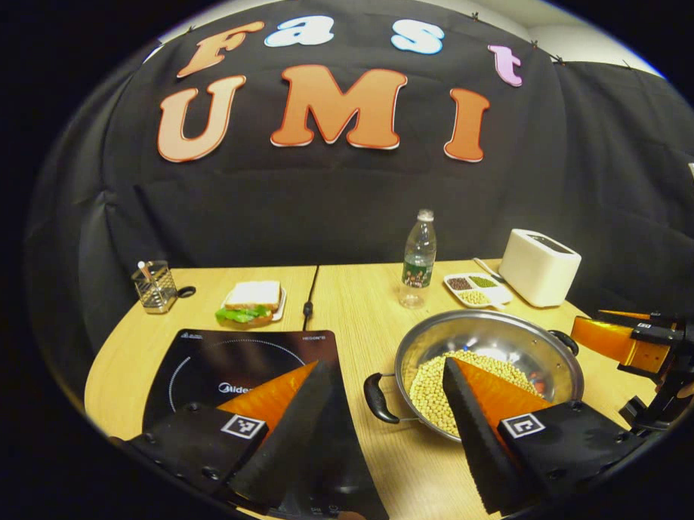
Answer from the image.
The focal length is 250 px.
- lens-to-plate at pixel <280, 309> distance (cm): 46.8
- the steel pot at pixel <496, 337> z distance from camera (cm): 32.0
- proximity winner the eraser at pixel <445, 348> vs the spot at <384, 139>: Not in view.
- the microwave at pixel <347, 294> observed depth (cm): Can't see any microwave.
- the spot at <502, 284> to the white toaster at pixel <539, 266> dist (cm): 14.3
